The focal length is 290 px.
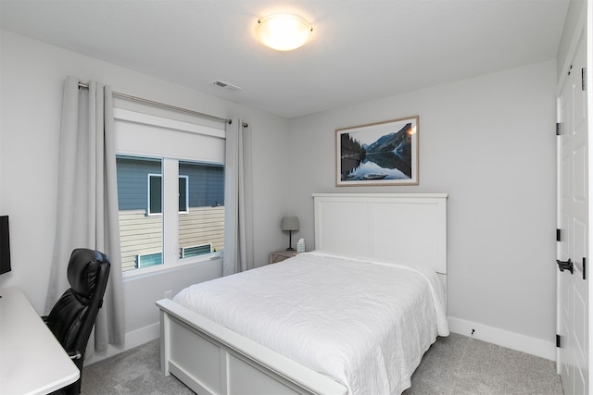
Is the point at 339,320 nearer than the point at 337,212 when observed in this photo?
Yes

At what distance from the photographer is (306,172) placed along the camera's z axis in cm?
423

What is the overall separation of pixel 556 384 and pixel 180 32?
12.4 ft

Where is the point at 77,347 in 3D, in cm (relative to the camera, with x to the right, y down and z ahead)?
(-114, 78, 152)

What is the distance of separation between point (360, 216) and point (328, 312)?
1.82 meters

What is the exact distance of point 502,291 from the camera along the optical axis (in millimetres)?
2754

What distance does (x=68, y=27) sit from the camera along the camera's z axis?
2.07 meters

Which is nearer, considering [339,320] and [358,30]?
[339,320]

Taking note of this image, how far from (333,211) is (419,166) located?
3.84 feet

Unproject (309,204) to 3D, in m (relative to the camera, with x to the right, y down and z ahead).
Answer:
(0.18, 0.11, 4.18)

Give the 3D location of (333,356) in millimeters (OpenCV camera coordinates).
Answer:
(180, 784, 1440)

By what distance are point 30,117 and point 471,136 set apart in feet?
12.5

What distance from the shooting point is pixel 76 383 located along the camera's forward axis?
1526 millimetres

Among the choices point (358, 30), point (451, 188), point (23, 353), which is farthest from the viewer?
point (451, 188)

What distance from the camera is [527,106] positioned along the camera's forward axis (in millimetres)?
2605

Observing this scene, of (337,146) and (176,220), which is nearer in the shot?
(176,220)

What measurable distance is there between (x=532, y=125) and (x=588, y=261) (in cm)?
178

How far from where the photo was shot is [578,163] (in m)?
1.59

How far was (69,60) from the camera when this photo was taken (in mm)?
2393

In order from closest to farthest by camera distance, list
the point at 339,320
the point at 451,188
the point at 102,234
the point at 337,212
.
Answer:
the point at 339,320
the point at 102,234
the point at 451,188
the point at 337,212

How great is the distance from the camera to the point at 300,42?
2016 mm

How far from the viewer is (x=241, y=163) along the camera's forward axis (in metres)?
3.54

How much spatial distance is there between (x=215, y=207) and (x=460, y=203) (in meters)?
2.72
